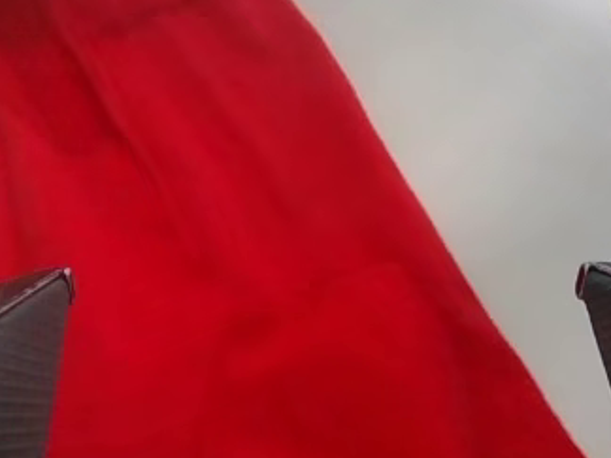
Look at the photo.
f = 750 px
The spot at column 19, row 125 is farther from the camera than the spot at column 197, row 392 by 4.5 cm.
